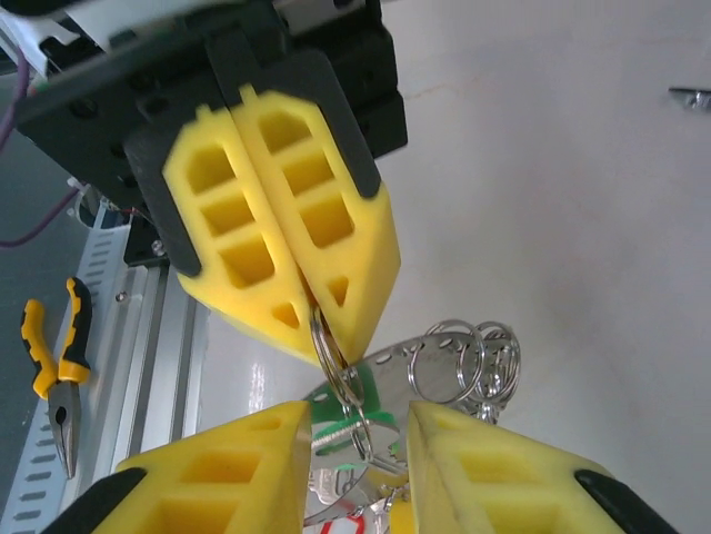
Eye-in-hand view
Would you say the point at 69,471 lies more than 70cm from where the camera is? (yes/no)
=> no
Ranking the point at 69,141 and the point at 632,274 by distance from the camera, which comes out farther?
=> the point at 632,274
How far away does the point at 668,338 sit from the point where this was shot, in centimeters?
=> 27.1cm
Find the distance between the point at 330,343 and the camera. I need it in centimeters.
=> 9.4cm
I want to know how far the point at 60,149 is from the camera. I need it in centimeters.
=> 11.4cm
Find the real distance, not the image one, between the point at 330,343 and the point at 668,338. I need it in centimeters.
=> 27.0cm
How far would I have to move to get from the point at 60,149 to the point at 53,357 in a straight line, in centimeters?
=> 28.9cm
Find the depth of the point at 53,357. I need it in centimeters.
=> 33.6cm
